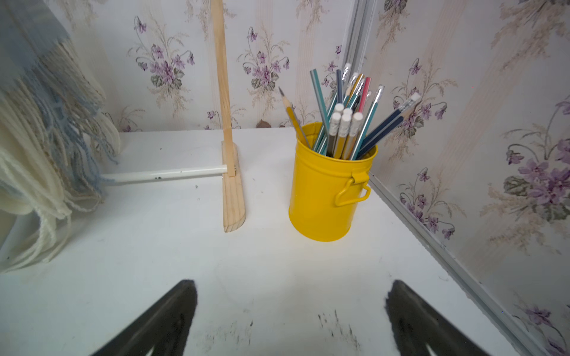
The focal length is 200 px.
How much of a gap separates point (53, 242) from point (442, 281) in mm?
435

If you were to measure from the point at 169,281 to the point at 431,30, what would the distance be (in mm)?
508

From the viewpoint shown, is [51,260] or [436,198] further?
[436,198]

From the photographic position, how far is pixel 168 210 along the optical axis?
0.903ft

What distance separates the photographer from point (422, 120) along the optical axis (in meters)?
0.36

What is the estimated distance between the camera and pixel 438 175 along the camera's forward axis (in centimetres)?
33.9

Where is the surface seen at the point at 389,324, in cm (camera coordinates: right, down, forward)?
(9.8, 13.1, 19.0)

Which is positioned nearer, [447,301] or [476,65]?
[447,301]

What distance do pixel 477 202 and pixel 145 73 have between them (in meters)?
0.65

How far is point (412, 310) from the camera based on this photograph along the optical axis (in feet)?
0.26

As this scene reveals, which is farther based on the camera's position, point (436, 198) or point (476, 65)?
point (436, 198)

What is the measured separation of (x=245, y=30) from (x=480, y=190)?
20.15 inches

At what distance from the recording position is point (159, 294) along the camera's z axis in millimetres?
192

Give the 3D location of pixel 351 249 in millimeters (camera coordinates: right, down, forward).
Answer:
(81, 84, 252)

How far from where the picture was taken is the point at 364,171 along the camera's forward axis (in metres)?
0.20

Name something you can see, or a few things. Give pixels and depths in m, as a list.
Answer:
- frame rail [443,250]: 0.327 m
- cup [323,197]: 0.220 m

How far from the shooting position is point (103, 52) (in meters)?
0.40

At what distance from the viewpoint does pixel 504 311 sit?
0.25 metres
